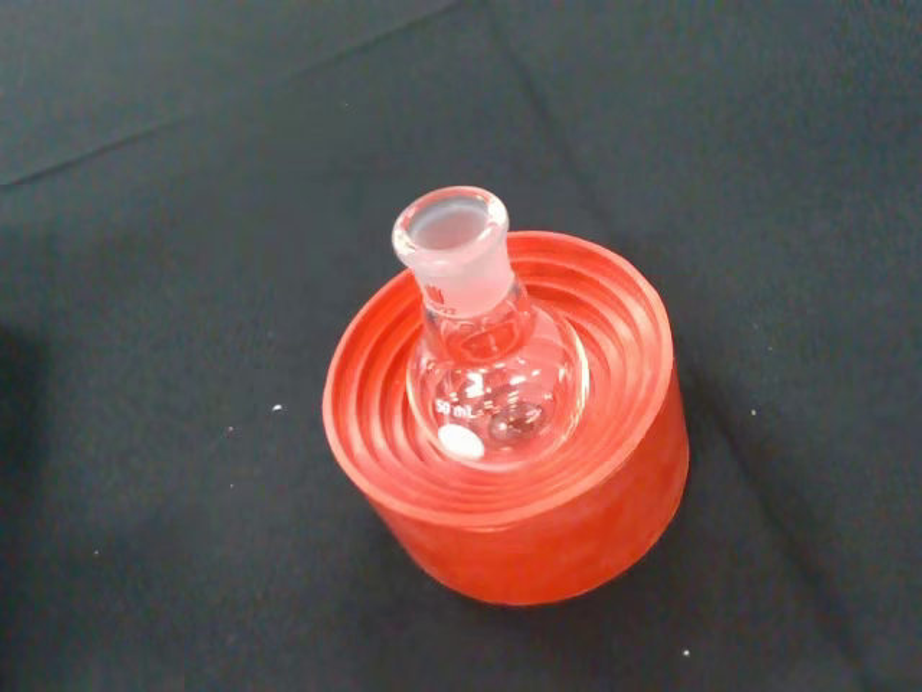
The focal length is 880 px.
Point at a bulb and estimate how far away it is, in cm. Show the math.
Pixel: (497, 371)
Edges: (410, 206), (537, 459)
Size in the image = sqrt((537 - 410)^2 + (459 - 206)^2) = 283 px
Actual size: about 7.0 cm
Distance from the camera = focal length * actual size / size in the image = 880 * 7.0 / 283 = 21.8 cm
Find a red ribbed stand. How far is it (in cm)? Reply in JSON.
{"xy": [542, 532], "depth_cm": 20.9}
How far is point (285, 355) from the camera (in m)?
0.325
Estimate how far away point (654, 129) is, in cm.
34.6
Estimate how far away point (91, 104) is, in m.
0.479
